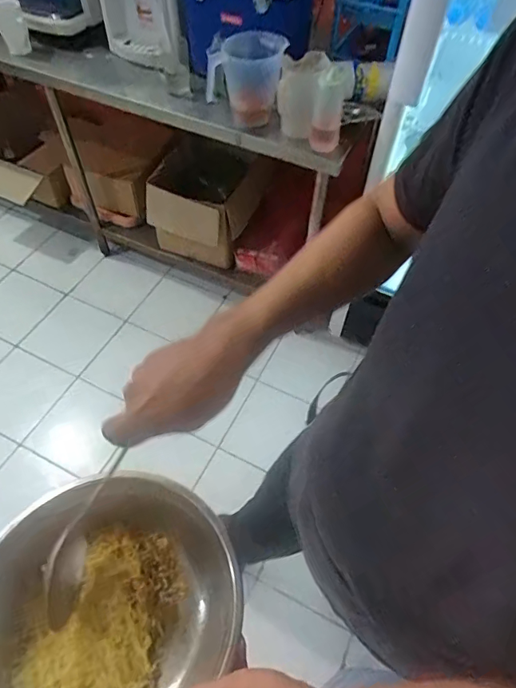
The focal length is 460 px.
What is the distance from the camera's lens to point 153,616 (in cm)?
47.1

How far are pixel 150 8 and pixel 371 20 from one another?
24.43 inches

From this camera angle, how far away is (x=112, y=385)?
1730mm

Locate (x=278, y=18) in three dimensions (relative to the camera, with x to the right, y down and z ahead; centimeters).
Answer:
(5.1, -81.6, 114.7)

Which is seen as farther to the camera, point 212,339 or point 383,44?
point 383,44

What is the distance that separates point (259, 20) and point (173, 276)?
100.7 cm

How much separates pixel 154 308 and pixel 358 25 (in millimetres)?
1198

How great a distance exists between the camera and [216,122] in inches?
47.98

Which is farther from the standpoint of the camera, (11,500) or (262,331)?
(11,500)

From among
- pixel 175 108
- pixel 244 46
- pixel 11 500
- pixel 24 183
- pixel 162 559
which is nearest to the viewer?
pixel 162 559

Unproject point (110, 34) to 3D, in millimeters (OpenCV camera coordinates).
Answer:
(-443, -931, 1376)

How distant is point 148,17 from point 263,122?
48.9cm

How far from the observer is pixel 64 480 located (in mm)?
1615

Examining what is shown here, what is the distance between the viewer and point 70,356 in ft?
5.680

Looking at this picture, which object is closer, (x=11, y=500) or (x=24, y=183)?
(x=11, y=500)

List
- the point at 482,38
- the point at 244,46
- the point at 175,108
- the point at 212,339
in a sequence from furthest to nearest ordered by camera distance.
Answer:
the point at 175,108 → the point at 244,46 → the point at 482,38 → the point at 212,339

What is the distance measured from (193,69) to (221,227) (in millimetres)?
471

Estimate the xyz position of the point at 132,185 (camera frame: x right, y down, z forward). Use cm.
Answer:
(-50.2, -63.6, 183.6)

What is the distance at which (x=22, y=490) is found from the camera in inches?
60.20

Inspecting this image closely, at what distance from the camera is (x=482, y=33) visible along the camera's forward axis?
980 mm

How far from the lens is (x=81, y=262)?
208.3 cm

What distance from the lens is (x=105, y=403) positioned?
172.2 centimetres

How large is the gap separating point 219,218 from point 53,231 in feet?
3.505
